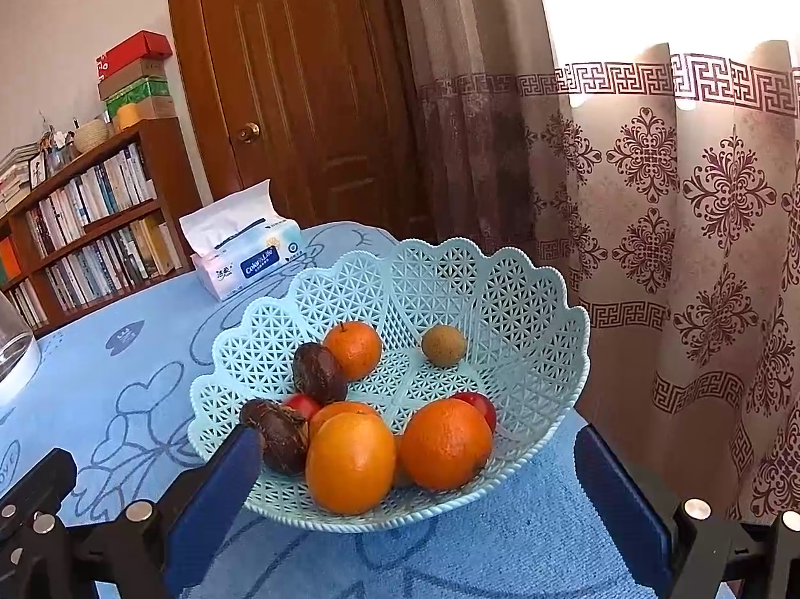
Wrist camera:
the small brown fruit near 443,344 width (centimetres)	2.8
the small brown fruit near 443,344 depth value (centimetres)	23.9
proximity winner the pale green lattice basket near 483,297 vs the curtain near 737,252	pale green lattice basket
